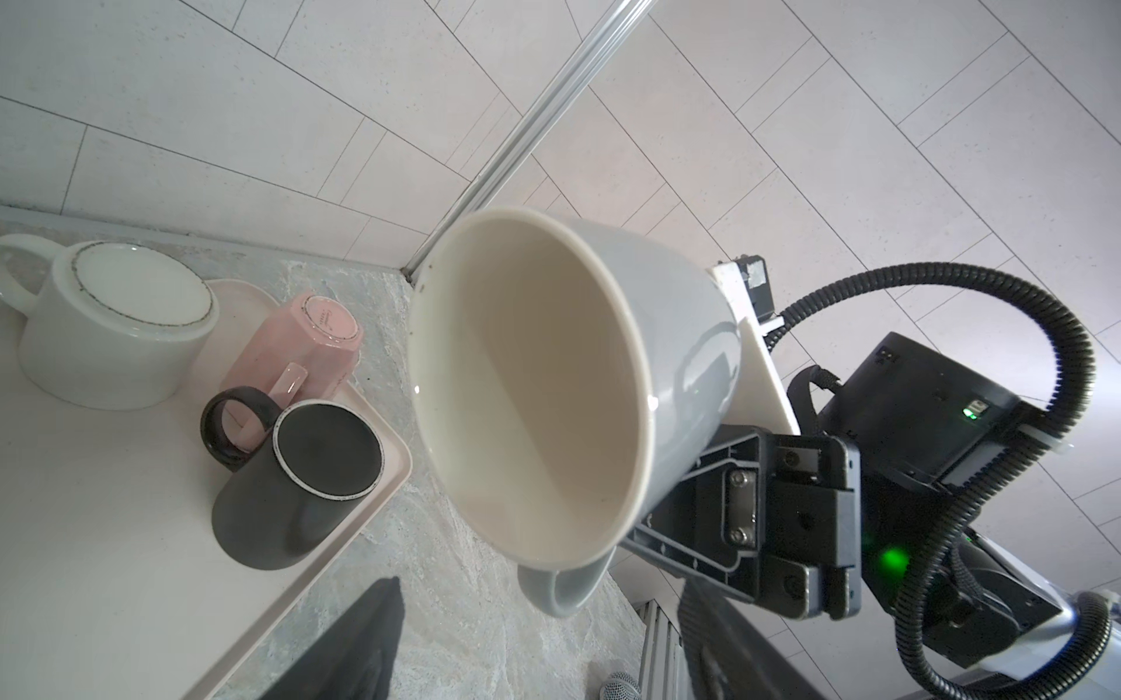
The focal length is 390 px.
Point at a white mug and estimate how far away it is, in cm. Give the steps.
Position in the image: (115, 340)
Opposite edges: (102, 410), (112, 242)
Apparent span = sqrt((112 - 102)**2 + (410 - 242)**2) = 168 px
True span ~ 10.7 cm
Distance = focal length * true span / apparent span = 390 * 10.7 / 168 = 24.8 cm
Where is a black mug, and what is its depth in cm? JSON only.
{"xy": [291, 485], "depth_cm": 24.4}
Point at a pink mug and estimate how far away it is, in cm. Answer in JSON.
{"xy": [303, 340], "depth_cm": 30.5}
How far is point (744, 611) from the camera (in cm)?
64.3
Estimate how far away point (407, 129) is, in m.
0.52
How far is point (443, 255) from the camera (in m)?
0.10
